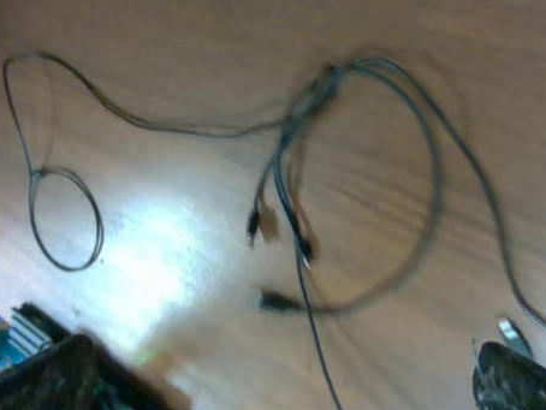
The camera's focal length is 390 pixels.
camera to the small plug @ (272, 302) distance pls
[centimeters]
36.8
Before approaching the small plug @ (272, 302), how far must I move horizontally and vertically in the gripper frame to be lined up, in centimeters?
left by 1.7, down by 15.6
